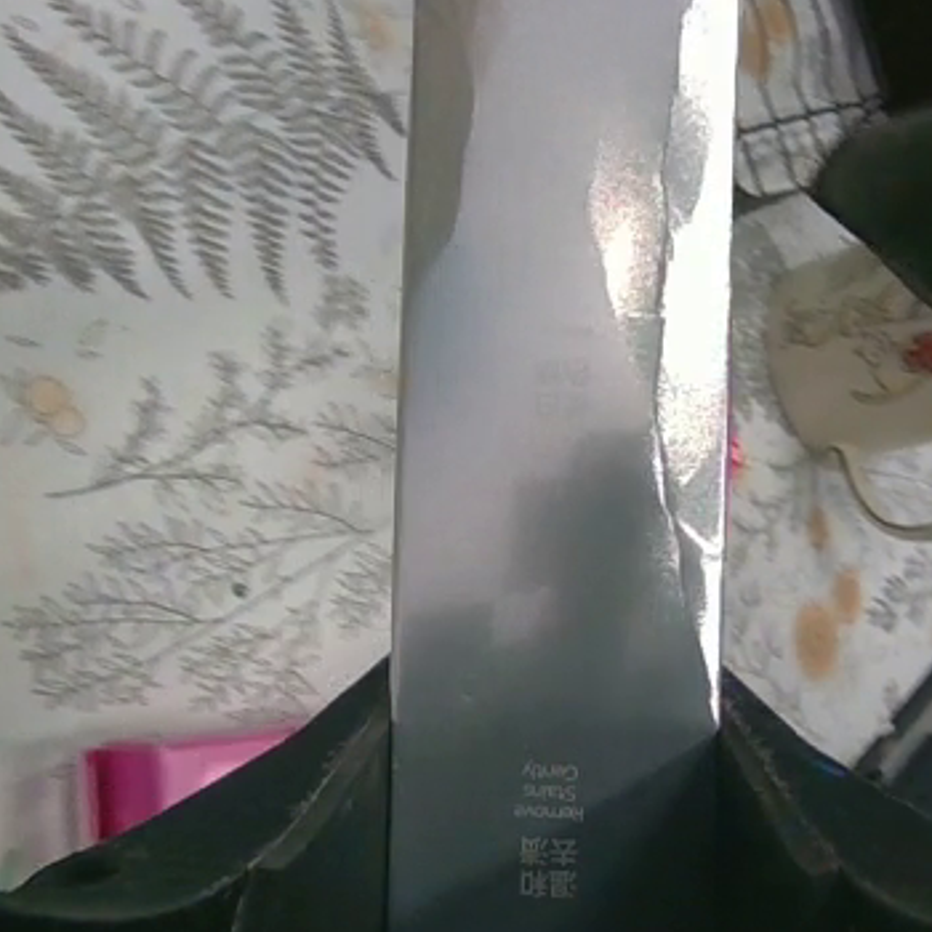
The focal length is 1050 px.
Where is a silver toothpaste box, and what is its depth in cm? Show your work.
Position in the image: (573, 75)
Edge pixels: (401, 487), (723, 494)
Apparent size = sqrt((723 - 401)^2 + (494 - 487)^2) = 322 px
Actual size ≈ 3.6 cm
Depth = focal length * actual size / apparent size = 1050 * 3.6 / 322 = 11.7 cm
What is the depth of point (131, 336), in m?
0.27
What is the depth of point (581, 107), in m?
0.12
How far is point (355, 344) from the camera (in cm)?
32.6
